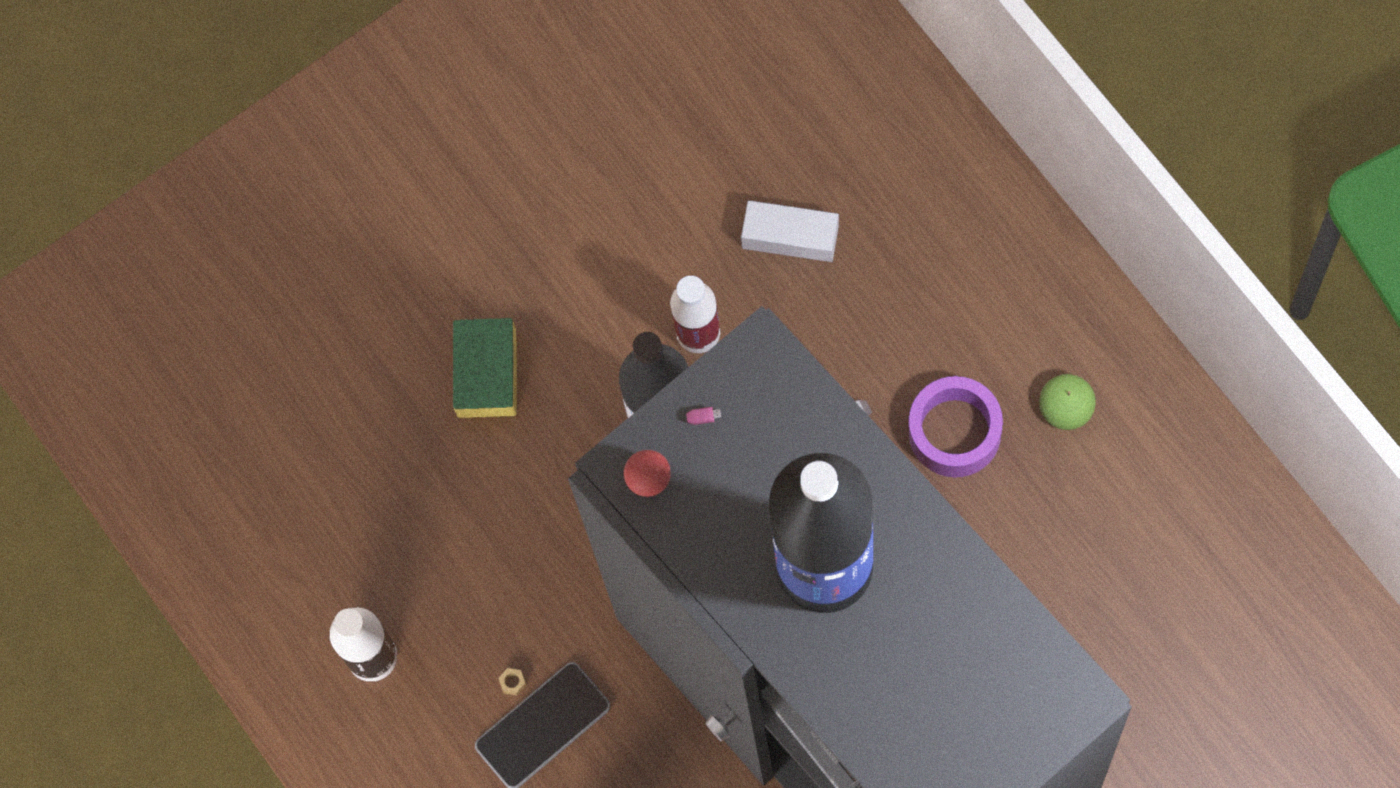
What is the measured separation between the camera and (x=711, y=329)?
3704 mm

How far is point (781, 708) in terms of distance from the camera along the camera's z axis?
331.2 centimetres

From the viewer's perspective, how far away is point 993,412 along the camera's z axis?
3676 millimetres

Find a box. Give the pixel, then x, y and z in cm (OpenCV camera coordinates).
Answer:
(790, 231), at (10.1, -18.2, 375.6)

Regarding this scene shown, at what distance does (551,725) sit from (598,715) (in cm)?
5.2

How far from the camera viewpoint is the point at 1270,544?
144.37 inches

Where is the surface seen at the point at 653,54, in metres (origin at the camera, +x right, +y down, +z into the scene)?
(-0.054, -0.392, 3.867)

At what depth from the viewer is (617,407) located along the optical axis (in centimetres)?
375.0

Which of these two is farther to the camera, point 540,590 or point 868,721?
point 540,590

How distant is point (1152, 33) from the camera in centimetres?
475.5

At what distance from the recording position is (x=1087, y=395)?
3673 mm

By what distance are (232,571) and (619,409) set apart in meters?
0.47

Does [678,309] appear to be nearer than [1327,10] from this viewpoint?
Yes

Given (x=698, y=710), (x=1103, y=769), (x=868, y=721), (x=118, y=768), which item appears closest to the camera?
(x=868, y=721)

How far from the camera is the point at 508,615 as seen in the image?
368.9 centimetres

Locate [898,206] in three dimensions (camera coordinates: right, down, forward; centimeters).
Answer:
(22.5, -21.2, 379.9)

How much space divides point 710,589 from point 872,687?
17.3 cm

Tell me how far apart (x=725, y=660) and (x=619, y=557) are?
192 mm
